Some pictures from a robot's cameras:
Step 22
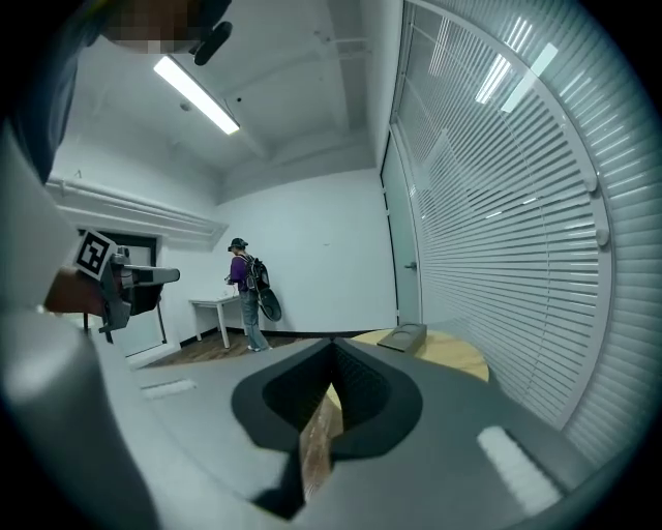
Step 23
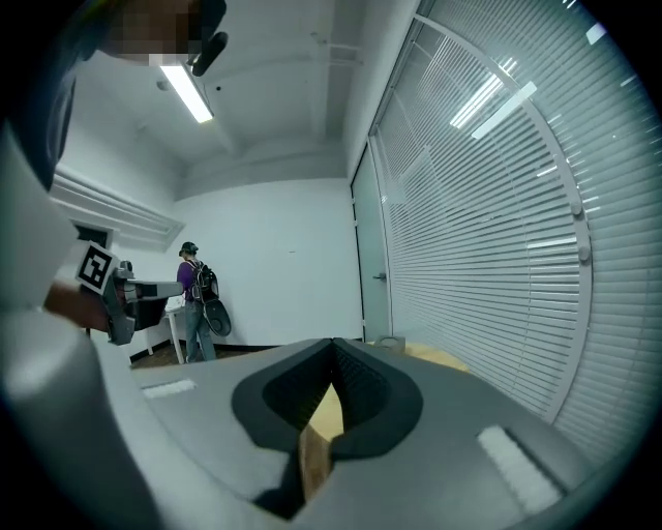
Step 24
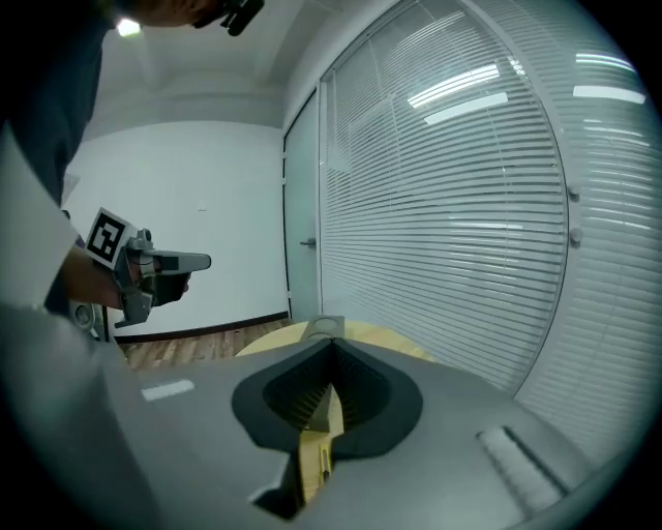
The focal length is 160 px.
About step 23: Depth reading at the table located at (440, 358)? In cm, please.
52 cm

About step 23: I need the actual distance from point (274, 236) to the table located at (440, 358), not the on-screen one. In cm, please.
211 cm

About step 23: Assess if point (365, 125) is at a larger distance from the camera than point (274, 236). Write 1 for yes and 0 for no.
0

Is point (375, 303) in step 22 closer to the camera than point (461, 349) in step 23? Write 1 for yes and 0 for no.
0

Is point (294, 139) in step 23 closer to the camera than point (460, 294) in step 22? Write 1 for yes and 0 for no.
0

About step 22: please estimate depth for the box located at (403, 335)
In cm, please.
60 cm

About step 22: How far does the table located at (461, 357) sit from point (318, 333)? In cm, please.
211 cm

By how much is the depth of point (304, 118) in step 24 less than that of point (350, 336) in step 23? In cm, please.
98 cm

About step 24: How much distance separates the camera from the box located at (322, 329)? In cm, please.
45 cm

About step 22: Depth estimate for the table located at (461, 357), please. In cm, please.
43 cm

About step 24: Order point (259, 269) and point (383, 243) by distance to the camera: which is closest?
point (383, 243)

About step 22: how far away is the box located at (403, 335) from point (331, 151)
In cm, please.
257 cm

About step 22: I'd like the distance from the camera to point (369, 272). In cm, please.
208 cm

